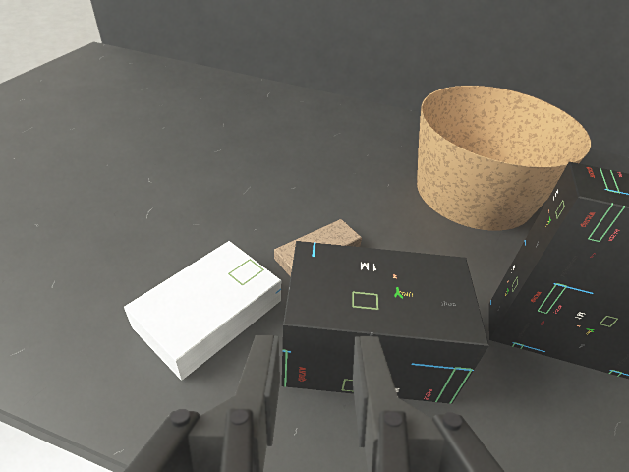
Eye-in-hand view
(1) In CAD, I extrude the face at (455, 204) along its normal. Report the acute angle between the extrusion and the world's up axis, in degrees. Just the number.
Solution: 79
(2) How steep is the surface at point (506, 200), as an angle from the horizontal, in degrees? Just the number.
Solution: 79
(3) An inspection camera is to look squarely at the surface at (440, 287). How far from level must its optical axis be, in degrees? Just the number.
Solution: 90
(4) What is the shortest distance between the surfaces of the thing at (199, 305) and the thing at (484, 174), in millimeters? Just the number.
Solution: 224
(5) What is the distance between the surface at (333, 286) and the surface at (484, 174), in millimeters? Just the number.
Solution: 229
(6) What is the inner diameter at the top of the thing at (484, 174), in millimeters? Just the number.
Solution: 184
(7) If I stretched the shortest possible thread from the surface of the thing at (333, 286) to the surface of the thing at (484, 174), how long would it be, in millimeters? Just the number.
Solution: 133
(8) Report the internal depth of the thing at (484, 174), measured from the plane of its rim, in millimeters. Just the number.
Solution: 100
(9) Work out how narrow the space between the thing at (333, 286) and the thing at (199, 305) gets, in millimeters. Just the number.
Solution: 12
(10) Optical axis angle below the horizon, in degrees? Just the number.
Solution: 43
